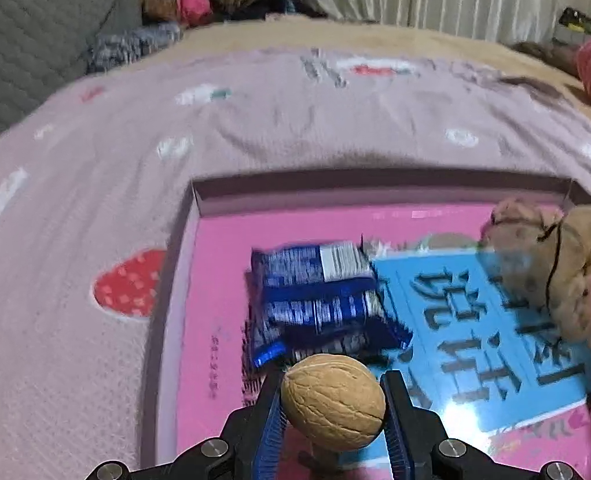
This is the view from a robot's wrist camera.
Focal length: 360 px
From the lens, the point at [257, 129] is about 32 centimetres away.
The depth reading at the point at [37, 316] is 17 centimetres.
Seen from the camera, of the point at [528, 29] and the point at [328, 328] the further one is the point at [528, 29].
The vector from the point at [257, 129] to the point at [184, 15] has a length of 130 centimetres.
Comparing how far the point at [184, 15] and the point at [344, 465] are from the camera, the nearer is the point at [344, 465].
